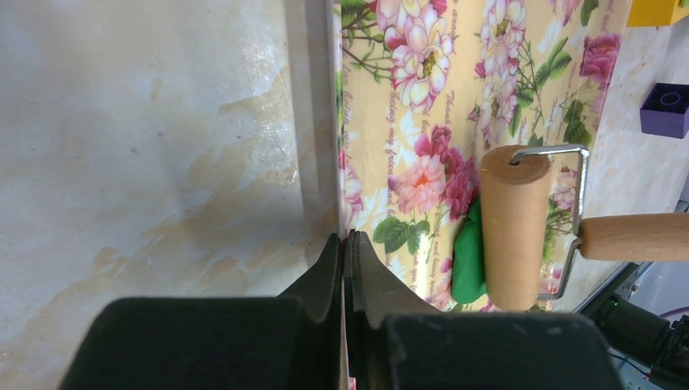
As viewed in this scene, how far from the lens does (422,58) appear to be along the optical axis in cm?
14.6

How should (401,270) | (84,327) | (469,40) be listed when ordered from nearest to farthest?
1. (84,327)
2. (469,40)
3. (401,270)

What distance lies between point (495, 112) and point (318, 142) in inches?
4.23

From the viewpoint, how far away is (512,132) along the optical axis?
0.663 feet

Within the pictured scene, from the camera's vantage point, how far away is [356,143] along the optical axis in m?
0.141

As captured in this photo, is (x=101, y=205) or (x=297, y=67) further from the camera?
(x=297, y=67)

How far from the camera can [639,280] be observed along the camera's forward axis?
0.545m

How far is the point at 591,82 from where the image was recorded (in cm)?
23.2

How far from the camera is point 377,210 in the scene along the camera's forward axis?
0.160 m

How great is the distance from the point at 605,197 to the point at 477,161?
0.244 m

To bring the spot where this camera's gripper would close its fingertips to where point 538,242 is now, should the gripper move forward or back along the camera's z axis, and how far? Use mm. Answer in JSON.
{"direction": "forward", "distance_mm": 29}

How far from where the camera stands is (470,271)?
0.685 feet

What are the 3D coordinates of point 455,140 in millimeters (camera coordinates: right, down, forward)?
(52, -27, 175)

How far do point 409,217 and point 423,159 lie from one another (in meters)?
0.029

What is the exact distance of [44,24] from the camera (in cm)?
8.1

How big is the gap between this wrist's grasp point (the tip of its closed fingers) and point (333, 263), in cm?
4.2

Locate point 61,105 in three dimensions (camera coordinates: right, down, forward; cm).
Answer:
(-7.3, -2.3, 8.7)

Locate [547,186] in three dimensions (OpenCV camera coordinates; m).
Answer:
(0.091, -0.004, 0.161)

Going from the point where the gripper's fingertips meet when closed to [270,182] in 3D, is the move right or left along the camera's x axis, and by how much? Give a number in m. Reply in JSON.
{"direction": "left", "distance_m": 0.029}

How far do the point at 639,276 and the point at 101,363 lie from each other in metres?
0.699

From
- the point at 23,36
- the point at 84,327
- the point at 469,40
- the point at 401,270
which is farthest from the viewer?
the point at 401,270

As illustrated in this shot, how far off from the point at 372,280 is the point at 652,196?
529 millimetres

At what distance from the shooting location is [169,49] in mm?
97

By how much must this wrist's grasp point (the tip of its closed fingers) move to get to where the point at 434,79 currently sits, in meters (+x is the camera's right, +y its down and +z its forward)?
(0.037, -0.070, 0.005)

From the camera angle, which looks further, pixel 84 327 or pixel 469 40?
pixel 469 40

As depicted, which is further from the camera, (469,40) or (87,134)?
(469,40)

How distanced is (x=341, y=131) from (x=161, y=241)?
72mm
